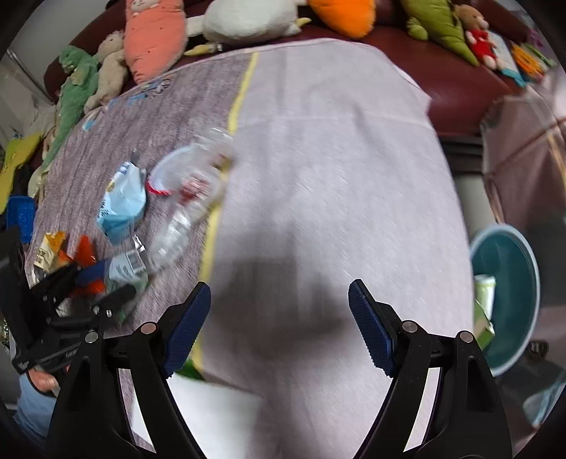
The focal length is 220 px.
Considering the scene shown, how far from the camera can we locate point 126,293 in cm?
16.1

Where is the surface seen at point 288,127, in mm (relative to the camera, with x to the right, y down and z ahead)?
(10, -116, 231)

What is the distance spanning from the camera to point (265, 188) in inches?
8.24

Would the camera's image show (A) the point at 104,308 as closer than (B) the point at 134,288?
Yes

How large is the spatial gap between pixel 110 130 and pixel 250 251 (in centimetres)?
44.1

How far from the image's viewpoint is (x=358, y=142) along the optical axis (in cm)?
21.1

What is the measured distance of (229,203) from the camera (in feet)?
0.698

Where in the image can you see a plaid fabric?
(523, 148)

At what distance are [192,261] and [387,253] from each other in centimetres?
18.0

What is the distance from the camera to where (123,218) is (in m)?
0.192

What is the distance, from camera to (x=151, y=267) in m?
0.203

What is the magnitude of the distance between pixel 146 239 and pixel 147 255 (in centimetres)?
2.0

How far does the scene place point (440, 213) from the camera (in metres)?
0.172

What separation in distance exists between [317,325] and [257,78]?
34.3 cm

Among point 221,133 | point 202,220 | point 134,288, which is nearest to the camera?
point 134,288

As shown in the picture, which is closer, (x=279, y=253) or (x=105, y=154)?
(x=279, y=253)

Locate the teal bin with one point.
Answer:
(520, 282)

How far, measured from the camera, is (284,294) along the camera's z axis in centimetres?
17.3

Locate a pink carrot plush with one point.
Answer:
(152, 35)

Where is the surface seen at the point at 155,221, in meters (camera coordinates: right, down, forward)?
(-0.143, -0.008, 0.222)
